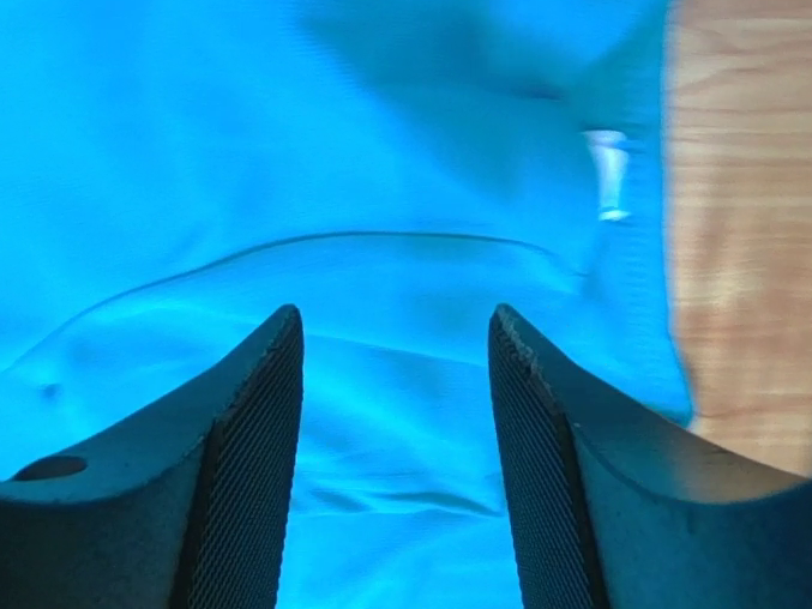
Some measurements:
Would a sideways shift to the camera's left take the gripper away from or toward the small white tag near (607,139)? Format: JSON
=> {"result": "away from"}
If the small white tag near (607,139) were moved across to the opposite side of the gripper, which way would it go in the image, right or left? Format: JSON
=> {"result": "left"}
